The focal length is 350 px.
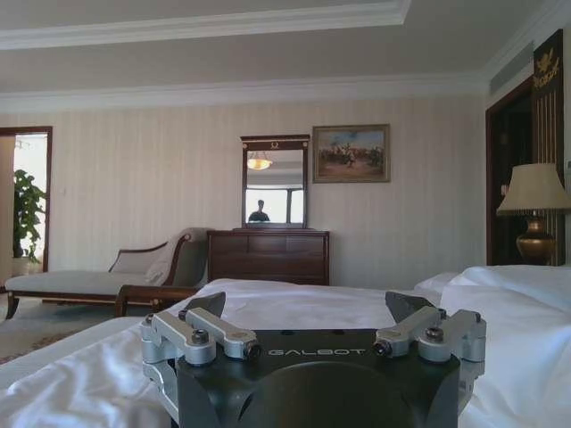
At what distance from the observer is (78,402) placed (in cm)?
54.5

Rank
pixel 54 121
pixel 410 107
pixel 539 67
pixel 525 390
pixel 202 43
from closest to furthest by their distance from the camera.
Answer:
pixel 525 390 → pixel 539 67 → pixel 202 43 → pixel 410 107 → pixel 54 121

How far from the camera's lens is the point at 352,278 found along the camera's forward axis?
11.918 feet

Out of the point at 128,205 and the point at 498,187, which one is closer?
the point at 498,187

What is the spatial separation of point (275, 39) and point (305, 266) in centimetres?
197.3

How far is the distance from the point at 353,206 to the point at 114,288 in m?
2.420

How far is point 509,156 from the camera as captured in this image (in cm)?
329.3

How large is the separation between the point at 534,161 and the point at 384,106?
60.30 inches

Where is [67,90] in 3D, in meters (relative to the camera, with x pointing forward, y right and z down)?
(4.032, -2.532, -1.486)

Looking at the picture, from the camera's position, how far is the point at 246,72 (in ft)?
11.630

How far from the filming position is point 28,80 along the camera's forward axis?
12.432ft

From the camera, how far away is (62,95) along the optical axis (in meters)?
4.105

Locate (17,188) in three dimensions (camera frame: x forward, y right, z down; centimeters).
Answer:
(450.2, -347.2, -39.0)

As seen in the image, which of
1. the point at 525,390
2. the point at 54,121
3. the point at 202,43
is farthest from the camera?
the point at 54,121

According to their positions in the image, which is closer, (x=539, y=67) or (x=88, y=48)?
(x=539, y=67)

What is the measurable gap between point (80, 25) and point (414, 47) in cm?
284.9

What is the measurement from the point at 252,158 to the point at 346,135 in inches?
40.27

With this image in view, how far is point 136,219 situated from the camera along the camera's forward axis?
12.939 ft

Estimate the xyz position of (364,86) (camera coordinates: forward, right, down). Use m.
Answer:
(3.669, 0.819, -1.392)

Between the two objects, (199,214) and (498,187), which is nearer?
(498,187)

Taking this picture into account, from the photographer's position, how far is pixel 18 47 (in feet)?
10.125

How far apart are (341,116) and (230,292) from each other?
2747 mm

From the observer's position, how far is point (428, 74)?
357.1 cm
